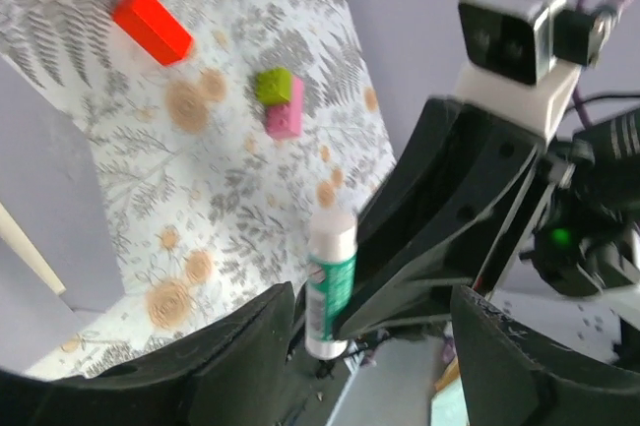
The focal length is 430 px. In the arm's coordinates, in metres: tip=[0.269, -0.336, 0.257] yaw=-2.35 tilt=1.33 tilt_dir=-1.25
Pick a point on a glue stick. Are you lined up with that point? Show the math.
Glue stick: pixel (331, 275)
Spot straight below the gripper: (34, 300)
Gap right in the image ≈ 0.011 m
Gap up in the image ≈ 0.008 m
Image right, in the arm's axes = (cos(yaw), sin(yaw)) = (cos(-2.35), sin(-2.35)) = (-0.703, -0.711)
Image up, in the arm's axes = (-sin(yaw), cos(yaw)) = (0.711, -0.703)
Move = gap right × image right + gap up × image up = 0.011 × (-0.703, -0.711) + 0.008 × (0.711, -0.703) = (-0.002, -0.013) m
New position = tip + move = (0.269, -0.336) + (-0.002, -0.013) = (0.267, -0.349) m
Distance to move = √((-0.002)² + (-0.013)²) = 0.013 m
Lined up (within 0.02 m)? 0.013 < 0.02, so yes
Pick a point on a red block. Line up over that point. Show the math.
Red block: pixel (154, 30)
Spot straight below the gripper: (34, 300)
Gap right in the image ≈ 0.042 m
Gap up in the image ≈ 0.206 m
Image right, in the arm's axes = (cos(yaw), sin(yaw)) = (cos(-2.35), sin(-2.35)) = (-0.703, -0.711)
Image up, in the arm's axes = (-sin(yaw), cos(yaw)) = (0.711, -0.703)
Move = gap right × image right + gap up × image up = 0.042 × (-0.703, -0.711) + 0.206 × (0.711, -0.703) = (0.117, -0.175) m
New position = tip + move = (0.269, -0.336) + (0.117, -0.175) = (0.386, -0.511) m
Distance to move = √(0.117² + (-0.175)²) = 0.211 m
Lined up before the move (within 0.02 m)? 0.211 ≥ 0.02, so no
